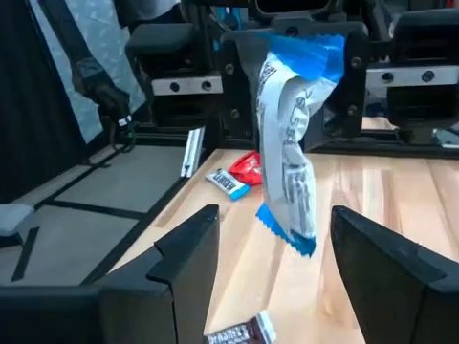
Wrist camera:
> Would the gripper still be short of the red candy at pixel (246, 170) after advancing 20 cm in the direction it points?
yep
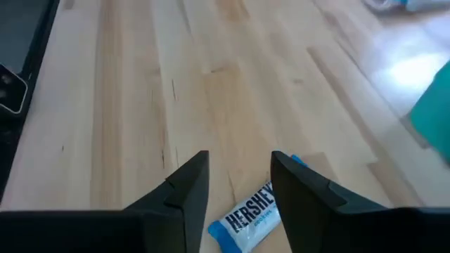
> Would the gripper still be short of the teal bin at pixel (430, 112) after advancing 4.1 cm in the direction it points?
yep
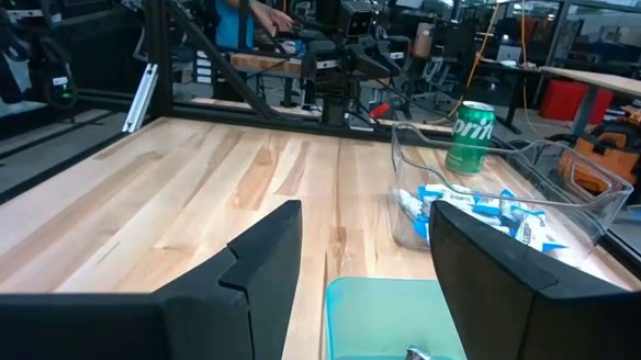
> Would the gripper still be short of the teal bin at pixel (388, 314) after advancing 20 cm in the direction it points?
nope
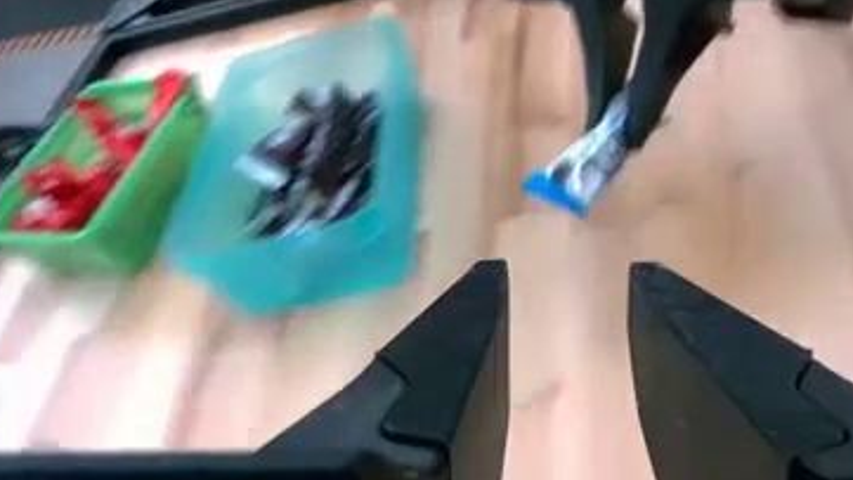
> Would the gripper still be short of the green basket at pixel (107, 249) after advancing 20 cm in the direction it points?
yep
